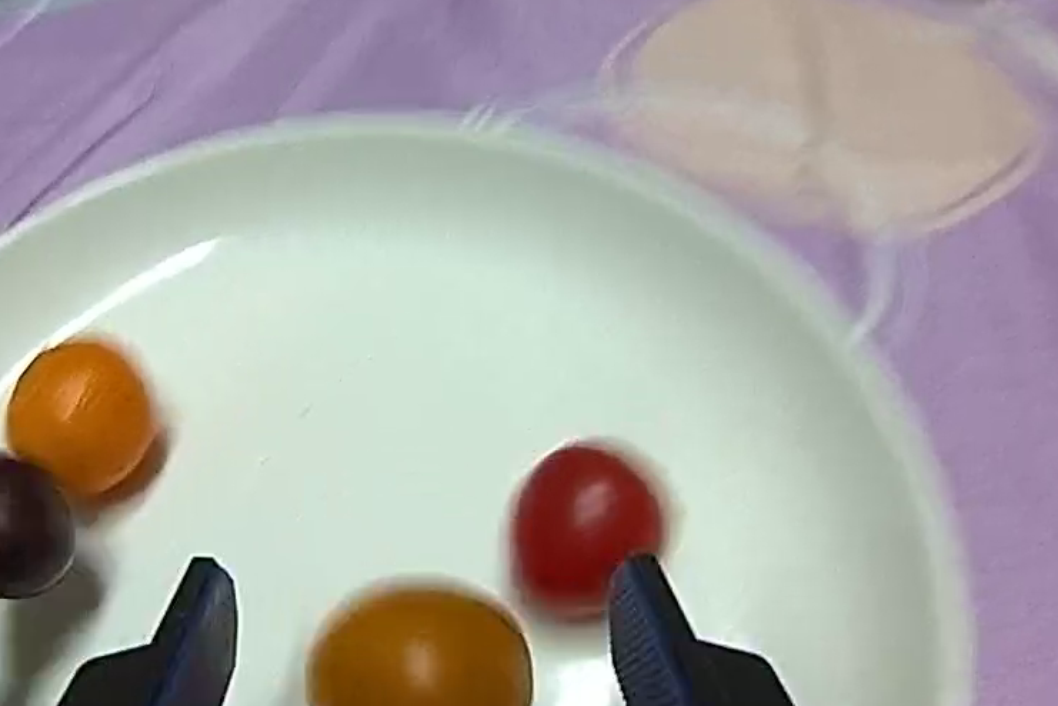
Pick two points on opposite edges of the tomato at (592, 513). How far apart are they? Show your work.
Real size ~ 3.2 cm
Edge pixels: (521, 592), (639, 462)
Size in the image = sqrt((639 - 521)**2 + (592 - 462)**2) = 176 px
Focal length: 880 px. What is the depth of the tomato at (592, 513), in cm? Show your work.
Depth = focal length * real size / size in the image = 880 * 3.2 / 176 = 16.0 cm
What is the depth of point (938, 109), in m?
0.26
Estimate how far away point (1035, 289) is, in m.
0.20
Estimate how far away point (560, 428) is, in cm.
19.5
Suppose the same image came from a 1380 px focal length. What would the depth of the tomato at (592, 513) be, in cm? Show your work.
Depth = focal length * real size / size in the image = 1380 * 3.2 / 176 = 25.1 cm
